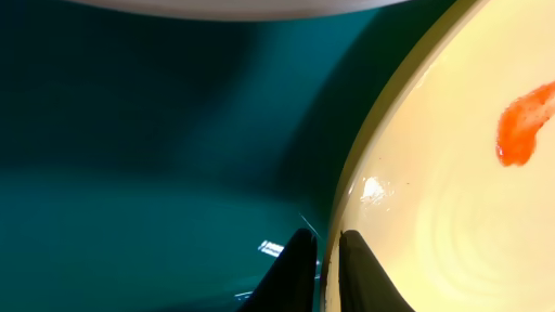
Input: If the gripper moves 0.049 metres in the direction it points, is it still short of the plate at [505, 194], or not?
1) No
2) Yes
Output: 1
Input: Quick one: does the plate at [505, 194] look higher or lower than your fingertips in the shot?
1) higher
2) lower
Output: 1
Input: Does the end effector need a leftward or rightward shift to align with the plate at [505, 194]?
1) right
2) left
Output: 1
